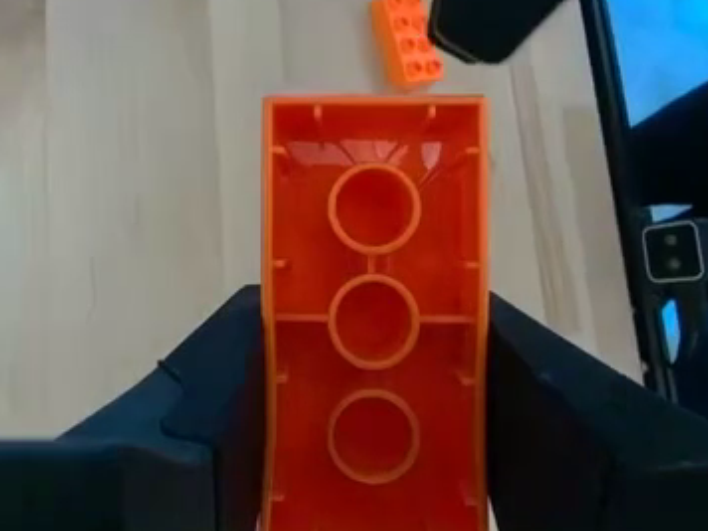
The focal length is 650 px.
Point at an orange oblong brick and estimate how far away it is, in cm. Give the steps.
Location: (376, 269)
Opposite edges: (265, 326), (486, 326)
Apparent span = 486 - 265 = 221 px
Actual span ≈ 3.1 cm
Depth = focal length * actual span / apparent span = 650 * 3.1 / 221 = 9.1 cm
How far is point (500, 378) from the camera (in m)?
0.085
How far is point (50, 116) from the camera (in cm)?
34.1
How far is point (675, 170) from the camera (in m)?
0.900
